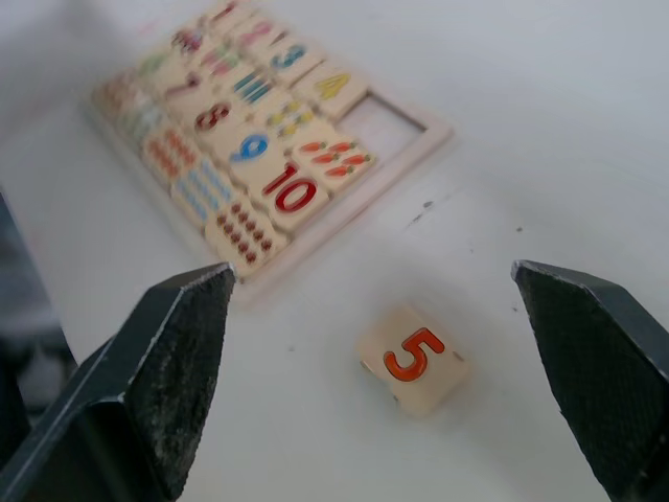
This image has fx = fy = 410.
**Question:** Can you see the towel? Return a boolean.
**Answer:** false

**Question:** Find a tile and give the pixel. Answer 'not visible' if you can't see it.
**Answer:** (413, 359)

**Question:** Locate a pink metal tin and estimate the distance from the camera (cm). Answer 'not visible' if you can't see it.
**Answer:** not visible

